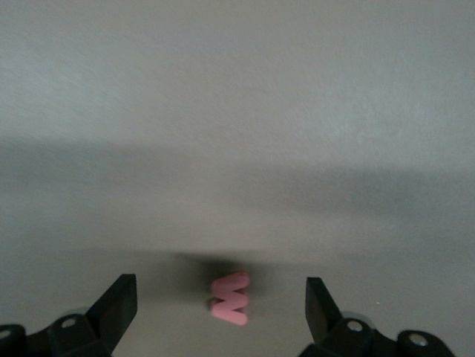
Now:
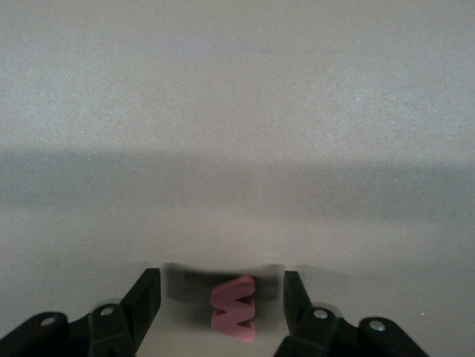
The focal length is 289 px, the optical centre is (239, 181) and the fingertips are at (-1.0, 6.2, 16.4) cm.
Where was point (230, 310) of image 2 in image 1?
[226, 299]
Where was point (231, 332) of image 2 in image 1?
[226, 317]
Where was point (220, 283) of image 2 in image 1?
[218, 277]
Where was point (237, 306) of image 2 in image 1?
[234, 295]
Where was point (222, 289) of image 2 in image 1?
[221, 282]
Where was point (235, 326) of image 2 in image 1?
[230, 312]
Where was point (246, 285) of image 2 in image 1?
[243, 279]
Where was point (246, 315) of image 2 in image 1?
[240, 303]
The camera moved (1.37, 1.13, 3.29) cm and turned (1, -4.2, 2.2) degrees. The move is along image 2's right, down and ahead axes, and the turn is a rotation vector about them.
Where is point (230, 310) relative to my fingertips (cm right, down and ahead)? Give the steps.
Same point in image 1: (226, 299)
Lens distortion: small
Corrected for the turn = (226, 299) rotated by (-1, 4.2, -2.2) degrees = (252, 305)
Disparity in x = 252 − 230 = 22 px
Pixels from centre = 252 − 239 = 13 px
Depth = (focal length × move right − pixels from centre × move ahead) ÷ disparity = (289 × 1.37 − 13 × 3.29) ÷ 22 = (395.93 − 42.77) ÷ 22 = 353.16 ÷ 22 = 16.1 cm
Right of the camera = (x − centre x) × depth ÷ focal length = (230 − 239) × 16.1 ÷ 289 = -0.5 cm
Down from the camera = (y − centre y) × depth ÷ focal length = (310 − 181) × 16.1 ÷ 289 = 7.2 cm
Offset = (right, down, depth) − fingertips = (-0.5, 7.2, 16.1) − (-1.0, 6.2, 16.4) = (0.5, 1.0, -0.3) cm
If I closed now, would that point be between the fingertips? yes
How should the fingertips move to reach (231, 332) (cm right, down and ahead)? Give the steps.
Same point in image 1: (226, 317)
Lens distortion: small
Corrected for the turn = (226, 317) rotated by (-1, 4.2, -2.2) degrees = (253, 323)
Disparity in x = 253 − 231 = 22 px
Pixels from centre = 253 − 239 = 14 px
Depth = (focal length × move right − pixels from centre × move ahead) ÷ disparity = (289 × 1.37 − 14 × 3.29) ÷ 22 = (395.93 − 46.06) ÷ 22 = 349.87 ÷ 22 = 15.9 cm
Right of the camera = (x − centre x) × depth ÷ focal length = (231 − 239) × 15.9 ÷ 289 = -0.4 cm
Down from the camera = (y − centre y) × depth ÷ focal length = (332 − 181) × 15.9 ÷ 289 = 8.3 cm
Offset = (right, down, depth) − fingertips = (-0.4, 8.3, 15.9) − (-1.0, 6.2, 16.4) = (0.6, 2.1, -0.5) cm
If I closed now, would that point be between the fingertips? no
